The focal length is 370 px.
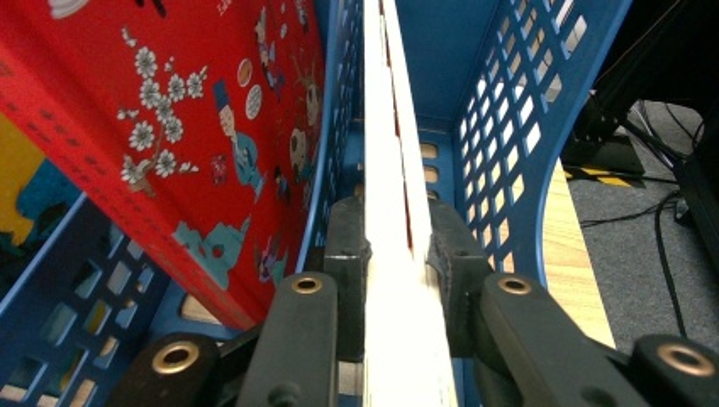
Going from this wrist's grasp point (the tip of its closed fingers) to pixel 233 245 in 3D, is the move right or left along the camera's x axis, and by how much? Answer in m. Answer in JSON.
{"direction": "left", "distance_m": 0.053}

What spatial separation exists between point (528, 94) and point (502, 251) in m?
0.070

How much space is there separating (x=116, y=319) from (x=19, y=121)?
0.353 feet

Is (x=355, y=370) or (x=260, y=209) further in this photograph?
(x=355, y=370)

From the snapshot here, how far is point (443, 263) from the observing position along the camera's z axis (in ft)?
0.257

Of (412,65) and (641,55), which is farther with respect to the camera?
(641,55)

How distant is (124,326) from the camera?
6.59 inches

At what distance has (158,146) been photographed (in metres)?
0.093

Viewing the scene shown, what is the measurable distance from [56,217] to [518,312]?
0.596 feet

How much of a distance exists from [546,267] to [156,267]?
22.7 centimetres

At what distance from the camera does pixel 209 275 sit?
120mm

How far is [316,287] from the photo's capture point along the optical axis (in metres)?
0.070

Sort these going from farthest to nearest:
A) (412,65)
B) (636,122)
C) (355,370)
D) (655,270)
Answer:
(636,122), (655,270), (412,65), (355,370)

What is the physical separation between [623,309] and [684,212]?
41.0 cm

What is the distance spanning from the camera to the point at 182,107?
0.101m

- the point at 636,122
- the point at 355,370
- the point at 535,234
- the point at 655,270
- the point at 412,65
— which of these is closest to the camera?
the point at 535,234

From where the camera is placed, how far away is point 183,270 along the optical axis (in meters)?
0.121

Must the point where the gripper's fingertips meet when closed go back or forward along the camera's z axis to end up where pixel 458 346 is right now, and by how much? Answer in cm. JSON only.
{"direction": "back", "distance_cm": 3.2}

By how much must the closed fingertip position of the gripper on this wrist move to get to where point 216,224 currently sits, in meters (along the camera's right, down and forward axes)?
(-0.055, 0.000, 0.008)

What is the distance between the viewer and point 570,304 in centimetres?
21.9

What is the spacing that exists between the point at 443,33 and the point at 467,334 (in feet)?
0.689

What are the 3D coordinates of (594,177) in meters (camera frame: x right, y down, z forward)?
(0.725, -0.081, 1.124)

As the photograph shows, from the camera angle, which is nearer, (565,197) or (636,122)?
(565,197)

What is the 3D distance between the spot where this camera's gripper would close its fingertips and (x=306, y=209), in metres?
0.107

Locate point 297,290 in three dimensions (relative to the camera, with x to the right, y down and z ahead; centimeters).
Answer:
(-1.1, 1.6, 6.9)

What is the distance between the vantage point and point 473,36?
0.233 m

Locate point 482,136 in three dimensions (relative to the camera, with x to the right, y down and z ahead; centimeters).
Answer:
(7.3, -3.9, 21.5)
